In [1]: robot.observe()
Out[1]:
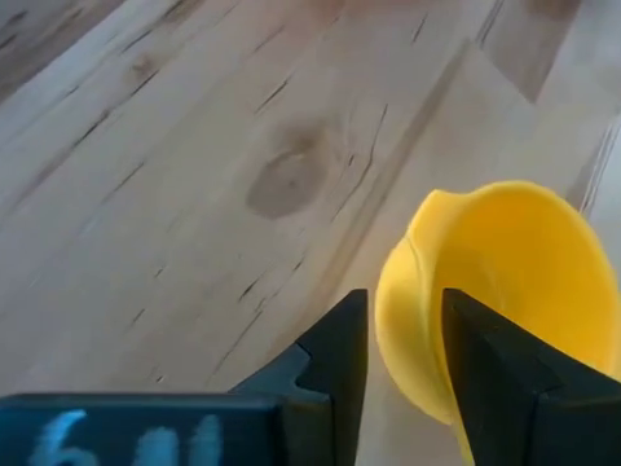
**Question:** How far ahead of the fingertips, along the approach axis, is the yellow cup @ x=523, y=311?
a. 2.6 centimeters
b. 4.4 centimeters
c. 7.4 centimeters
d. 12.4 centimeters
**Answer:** a. 2.6 centimeters

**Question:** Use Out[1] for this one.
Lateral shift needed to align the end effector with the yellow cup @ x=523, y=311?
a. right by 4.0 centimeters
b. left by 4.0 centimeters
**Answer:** a. right by 4.0 centimeters

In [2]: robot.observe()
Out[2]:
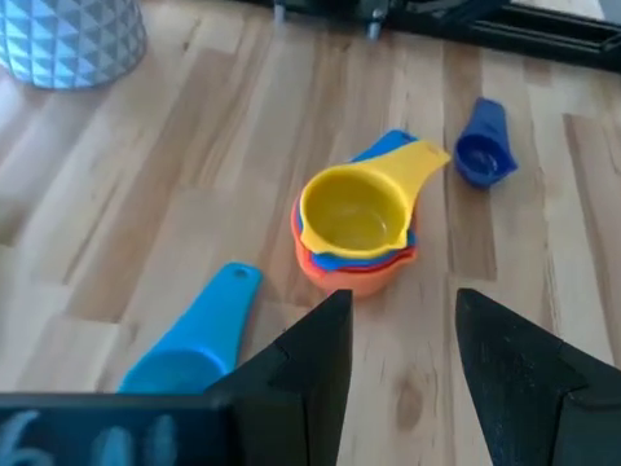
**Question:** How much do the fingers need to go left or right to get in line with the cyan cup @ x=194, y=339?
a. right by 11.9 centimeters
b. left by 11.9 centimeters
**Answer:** b. left by 11.9 centimeters

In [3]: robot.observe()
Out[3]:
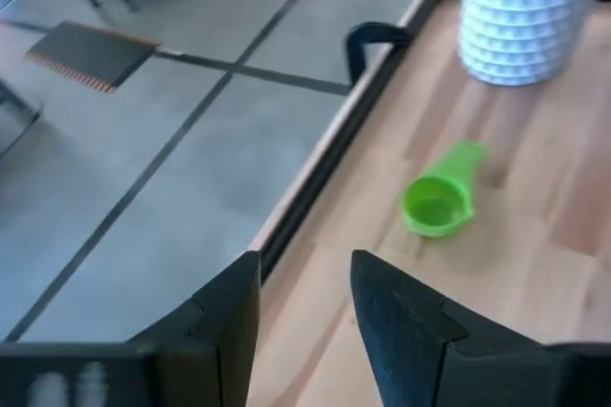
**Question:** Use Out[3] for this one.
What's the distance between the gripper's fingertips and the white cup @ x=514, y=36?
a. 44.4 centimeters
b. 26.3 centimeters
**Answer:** a. 44.4 centimeters

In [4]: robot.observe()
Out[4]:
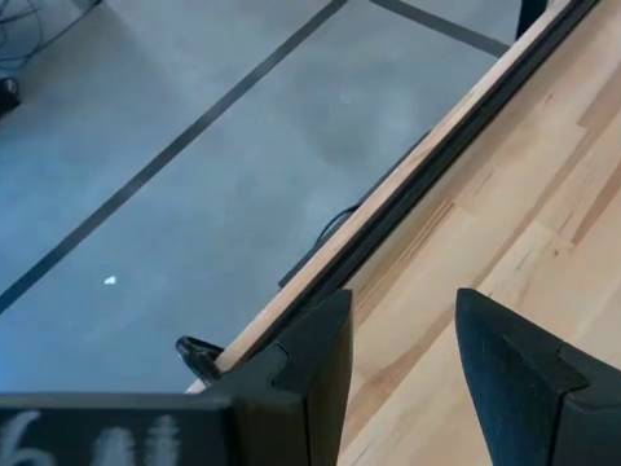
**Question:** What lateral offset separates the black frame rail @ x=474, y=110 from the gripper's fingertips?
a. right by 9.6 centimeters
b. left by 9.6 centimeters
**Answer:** a. right by 9.6 centimeters

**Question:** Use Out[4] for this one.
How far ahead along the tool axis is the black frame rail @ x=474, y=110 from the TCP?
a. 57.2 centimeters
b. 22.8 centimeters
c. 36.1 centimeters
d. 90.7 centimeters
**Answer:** c. 36.1 centimeters

